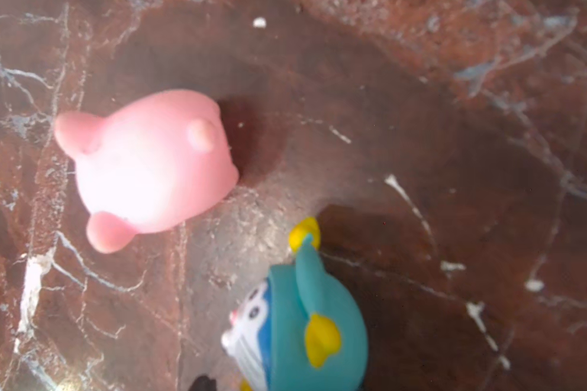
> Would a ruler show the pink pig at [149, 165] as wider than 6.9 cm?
No
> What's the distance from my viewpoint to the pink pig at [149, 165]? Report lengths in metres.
Around 0.090 m
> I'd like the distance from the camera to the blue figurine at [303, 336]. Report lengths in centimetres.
Around 7.5 cm
